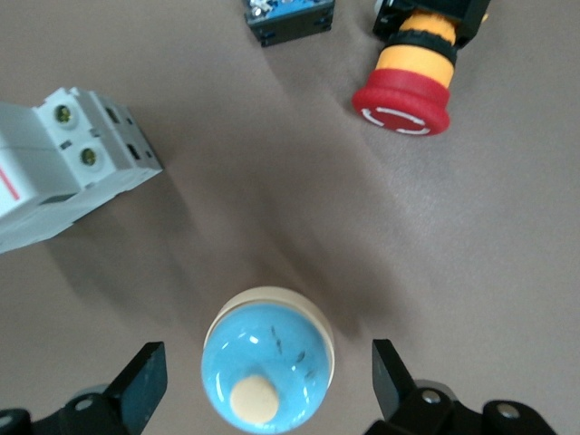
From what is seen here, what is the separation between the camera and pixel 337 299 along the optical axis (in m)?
0.17

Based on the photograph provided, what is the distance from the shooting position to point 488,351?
0.17 metres

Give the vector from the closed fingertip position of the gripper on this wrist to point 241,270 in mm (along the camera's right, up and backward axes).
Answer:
(-14, 34, -9)

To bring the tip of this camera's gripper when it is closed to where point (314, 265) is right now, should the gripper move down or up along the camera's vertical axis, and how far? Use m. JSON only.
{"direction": "up", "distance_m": 0.037}

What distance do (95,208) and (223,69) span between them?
0.09m

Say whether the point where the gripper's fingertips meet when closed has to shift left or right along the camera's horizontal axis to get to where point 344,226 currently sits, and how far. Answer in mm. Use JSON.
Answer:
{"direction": "right", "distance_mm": 35}

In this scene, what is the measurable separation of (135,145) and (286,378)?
11.8cm

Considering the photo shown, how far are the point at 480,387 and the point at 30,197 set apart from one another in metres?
0.21

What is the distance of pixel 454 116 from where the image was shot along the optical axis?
15.3 cm

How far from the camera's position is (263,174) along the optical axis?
164 millimetres

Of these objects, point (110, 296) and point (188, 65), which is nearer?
point (188, 65)

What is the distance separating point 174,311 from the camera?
0.590 ft

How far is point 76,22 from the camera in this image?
16.0cm

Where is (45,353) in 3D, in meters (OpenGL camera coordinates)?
(-0.135, -0.074, -0.191)

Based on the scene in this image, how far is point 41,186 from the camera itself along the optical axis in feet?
0.38

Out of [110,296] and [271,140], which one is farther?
[110,296]

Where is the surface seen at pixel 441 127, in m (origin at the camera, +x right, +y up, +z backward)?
(0.055, 0.034, -0.129)

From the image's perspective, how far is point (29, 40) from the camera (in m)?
0.16

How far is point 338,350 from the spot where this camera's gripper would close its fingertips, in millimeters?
36

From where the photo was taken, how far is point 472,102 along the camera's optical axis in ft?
0.50

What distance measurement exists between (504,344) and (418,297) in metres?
0.05

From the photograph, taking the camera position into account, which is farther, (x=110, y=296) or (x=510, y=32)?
(x=110, y=296)

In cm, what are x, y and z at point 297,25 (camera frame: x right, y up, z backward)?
(0.2, 7.7, -14.0)

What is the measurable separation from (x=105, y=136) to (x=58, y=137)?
15 millimetres

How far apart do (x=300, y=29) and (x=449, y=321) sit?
0.15m
